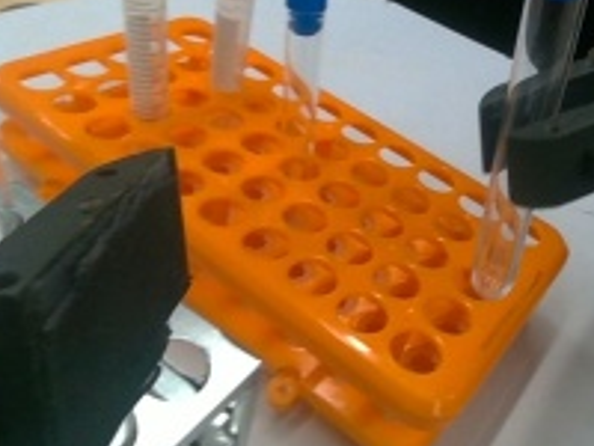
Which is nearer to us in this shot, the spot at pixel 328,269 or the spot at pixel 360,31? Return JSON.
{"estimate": "spot at pixel 328,269"}
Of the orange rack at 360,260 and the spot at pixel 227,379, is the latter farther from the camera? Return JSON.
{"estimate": false}
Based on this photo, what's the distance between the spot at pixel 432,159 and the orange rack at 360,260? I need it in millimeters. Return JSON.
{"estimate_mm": 76}
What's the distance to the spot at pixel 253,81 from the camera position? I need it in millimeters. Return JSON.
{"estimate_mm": 324}
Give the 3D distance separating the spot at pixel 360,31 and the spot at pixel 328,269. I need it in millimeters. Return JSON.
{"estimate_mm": 315}
